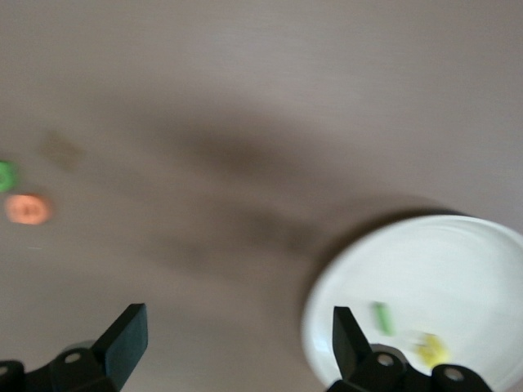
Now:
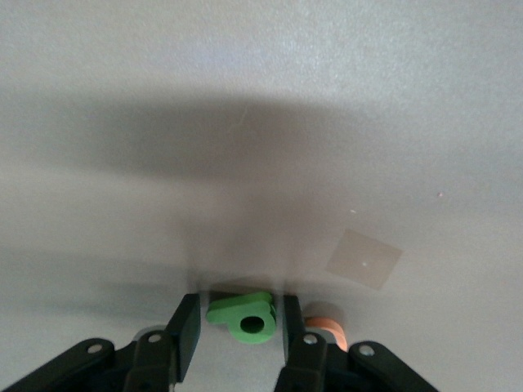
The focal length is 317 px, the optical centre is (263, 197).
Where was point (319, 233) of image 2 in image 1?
[26, 125]
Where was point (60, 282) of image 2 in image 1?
out of view
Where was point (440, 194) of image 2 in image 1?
[97, 119]
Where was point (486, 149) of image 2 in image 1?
[122, 97]
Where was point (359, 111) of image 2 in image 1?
[49, 55]
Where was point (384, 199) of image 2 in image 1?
[65, 113]
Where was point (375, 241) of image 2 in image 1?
[60, 139]
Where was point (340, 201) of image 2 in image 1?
[39, 107]
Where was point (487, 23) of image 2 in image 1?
[118, 25]
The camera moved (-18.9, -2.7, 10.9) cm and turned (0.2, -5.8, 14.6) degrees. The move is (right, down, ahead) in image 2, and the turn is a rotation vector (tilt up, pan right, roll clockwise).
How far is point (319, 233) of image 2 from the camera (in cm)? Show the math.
In image 1: (26, 125)
Lens distortion: small
Without the rotation = (26, 125) rotated by (-0.2, 5.8, -14.6) degrees = (63, 185)
Shift in x = 63 - 319 = -256 px
Pixels from centre = 63 - 263 = -200 px
Depth = (focal length × move right - pixels from centre × move ahead) / shift = (317 × (-18.9) - (-200) × 10.9) / (-256) = (-5991.3 - (-2180)) / (-256) = -3811.3 / (-256) = 14.9 cm
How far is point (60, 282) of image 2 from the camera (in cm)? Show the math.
In image 1: out of view, so can't triangulate
Depth by eye ≈ 15.9 cm
